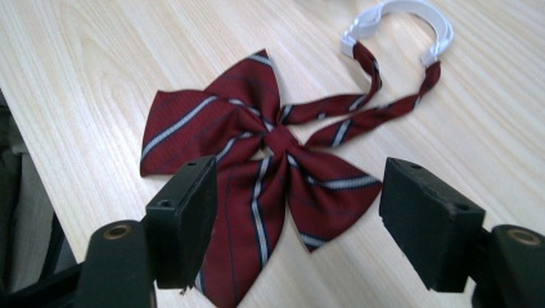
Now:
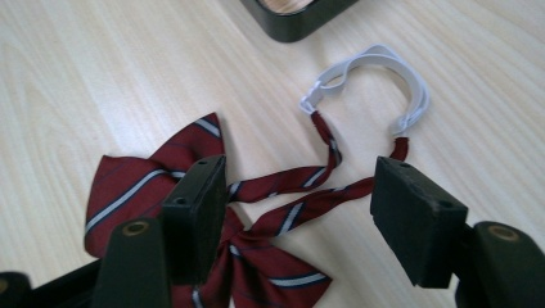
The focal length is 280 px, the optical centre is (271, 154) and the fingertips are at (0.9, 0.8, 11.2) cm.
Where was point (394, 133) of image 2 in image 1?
[423, 65]
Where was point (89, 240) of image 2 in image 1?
[144, 167]
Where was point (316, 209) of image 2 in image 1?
[364, 126]
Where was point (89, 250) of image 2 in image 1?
[144, 175]
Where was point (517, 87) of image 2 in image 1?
[524, 26]
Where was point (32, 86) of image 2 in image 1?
[88, 37]
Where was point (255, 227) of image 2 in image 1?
[309, 142]
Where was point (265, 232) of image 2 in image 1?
[319, 145]
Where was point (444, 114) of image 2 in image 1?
[464, 49]
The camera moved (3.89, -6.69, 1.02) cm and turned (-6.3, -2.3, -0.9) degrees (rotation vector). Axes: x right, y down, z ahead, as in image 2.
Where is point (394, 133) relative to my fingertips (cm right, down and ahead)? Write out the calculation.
Match in image 1: (423, 65)
Lens distortion: small
Corrected for the turn = (423, 65) rotated by (6.3, 2.3, 0.9) degrees = (447, 30)
Shift in y = 30 - 133 = -103 px
Pixels from centre = 30 - 154 = -124 px
Depth = (focal length * move down - pixels from centre * move ahead) / shift = (280 * (-6.69) - (-124) * 1.02) / (-103) = (-1873.2 - (-126.48)) / (-103) = -1746.72 / (-103) = 17.0 cm
Right of the camera = (x - centre x) * depth / focal length = (394 - 271) * 17.0 / 280 = 7.5 cm
Down from the camera = (y - centre y) * depth / focal length = (133 - 154) * 17.0 / 280 = -1.3 cm
Offset = (right, down, depth) - fingertips = (7.5, -1.3, 17.0) - (0.9, 0.8, 11.2) = (6.6, -2.1, 5.8) cm
If I closed now, would that point be between the fingertips? no
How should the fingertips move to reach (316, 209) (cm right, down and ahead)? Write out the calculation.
Match in image 1: (364, 126)
Lens distortion: small
Corrected for the turn = (364, 126) rotated by (6.3, 2.3, 0.9) degrees = (379, 95)
Shift in y = 95 - 209 = -114 px
Pixels from centre = 95 - 154 = -59 px
Depth = (focal length * move down - pixels from centre * move ahead) / shift = (280 * (-6.69) - (-59) * 1.02) / (-114) = (-1873.2 - (-60.18)) / (-114) = -1813.02 / (-114) = 15.9 cm
Right of the camera = (x - centre x) * depth / focal length = (316 - 271) * 15.9 / 280 = 2.6 cm
Down from the camera = (y - centre y) * depth / focal length = (209 - 154) * 15.9 / 280 = 3.1 cm
Offset = (right, down, depth) - fingertips = (2.6, 3.1, 15.9) - (0.9, 0.8, 11.2) = (1.7, 2.3, 4.7) cm
If I closed now, would that point be between the fingertips? no
